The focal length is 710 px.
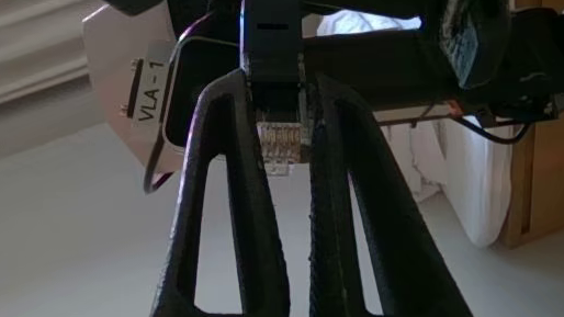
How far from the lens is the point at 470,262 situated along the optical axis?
196.7 centimetres

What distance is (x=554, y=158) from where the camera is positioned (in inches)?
69.95

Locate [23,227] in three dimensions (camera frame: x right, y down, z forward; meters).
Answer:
(-0.881, 0.234, 2.368)

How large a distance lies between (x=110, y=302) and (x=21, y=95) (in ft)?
2.994

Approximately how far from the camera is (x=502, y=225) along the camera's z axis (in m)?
1.877

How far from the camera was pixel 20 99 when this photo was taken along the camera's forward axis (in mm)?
2552

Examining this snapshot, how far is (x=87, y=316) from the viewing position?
6.776 ft

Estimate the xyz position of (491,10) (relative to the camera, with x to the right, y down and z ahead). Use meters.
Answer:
(0.049, -0.035, 0.171)

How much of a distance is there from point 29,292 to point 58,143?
689mm

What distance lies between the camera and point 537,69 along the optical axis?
1.853 ft

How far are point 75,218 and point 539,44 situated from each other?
201.9cm

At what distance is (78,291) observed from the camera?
2130 mm

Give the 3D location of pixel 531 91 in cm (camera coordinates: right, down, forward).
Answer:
(19.2, -5.3, 56.8)

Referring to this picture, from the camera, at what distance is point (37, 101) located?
2575 mm

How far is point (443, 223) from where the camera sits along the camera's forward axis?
2.087 meters
